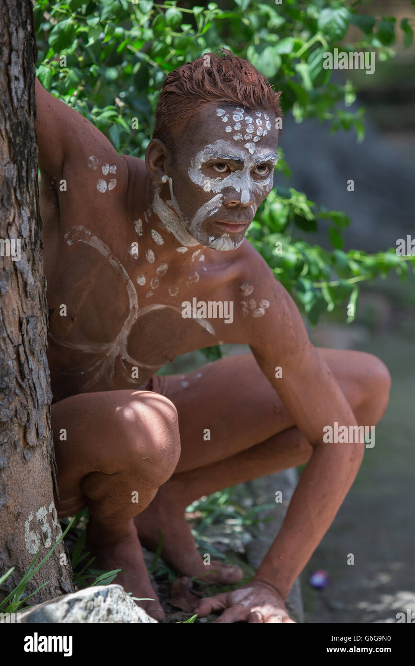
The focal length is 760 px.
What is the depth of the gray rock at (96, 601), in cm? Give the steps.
Opposite edges: (20, 620), (155, 620)
Physical size ≈ 28.7 cm
Apparent size = 155 - 20 = 135 px
Depth = focal length * physical size / apparent size = 760 * 28.7 / 135 = 161.6 cm
